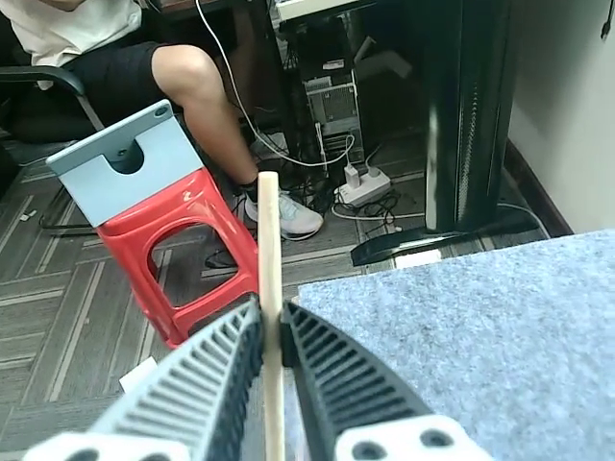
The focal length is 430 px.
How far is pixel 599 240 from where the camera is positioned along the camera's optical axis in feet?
0.88

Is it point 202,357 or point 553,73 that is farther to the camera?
point 553,73

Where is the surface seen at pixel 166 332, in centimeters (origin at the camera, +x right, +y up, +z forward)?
(-31.0, -21.9, 96.2)

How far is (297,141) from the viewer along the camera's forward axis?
1225 millimetres

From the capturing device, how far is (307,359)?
102 mm

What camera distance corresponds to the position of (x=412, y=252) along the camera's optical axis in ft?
3.57

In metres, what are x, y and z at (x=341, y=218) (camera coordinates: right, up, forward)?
(0.098, 0.042, 1.207)

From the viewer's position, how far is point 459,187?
973mm

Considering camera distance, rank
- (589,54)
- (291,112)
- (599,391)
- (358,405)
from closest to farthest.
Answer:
(358,405)
(599,391)
(589,54)
(291,112)

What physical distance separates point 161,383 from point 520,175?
119.1 cm

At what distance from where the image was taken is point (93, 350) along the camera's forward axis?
1.10 meters

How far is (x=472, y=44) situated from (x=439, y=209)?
40.2cm

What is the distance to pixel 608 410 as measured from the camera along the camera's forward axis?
0.725ft

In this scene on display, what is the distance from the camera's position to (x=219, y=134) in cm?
106.3

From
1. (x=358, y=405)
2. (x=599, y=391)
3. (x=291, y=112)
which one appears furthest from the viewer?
(x=291, y=112)

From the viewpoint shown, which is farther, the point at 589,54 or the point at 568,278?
the point at 589,54

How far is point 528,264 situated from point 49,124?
125.0 cm

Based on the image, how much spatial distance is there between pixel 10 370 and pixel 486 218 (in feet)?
4.14

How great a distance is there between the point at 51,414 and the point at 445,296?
3.549 ft

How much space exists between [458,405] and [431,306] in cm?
5.9

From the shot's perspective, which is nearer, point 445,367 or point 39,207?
point 445,367

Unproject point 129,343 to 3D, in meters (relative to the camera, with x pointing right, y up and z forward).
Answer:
(-0.442, -0.273, 1.085)

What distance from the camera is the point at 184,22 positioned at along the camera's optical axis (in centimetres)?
104.1
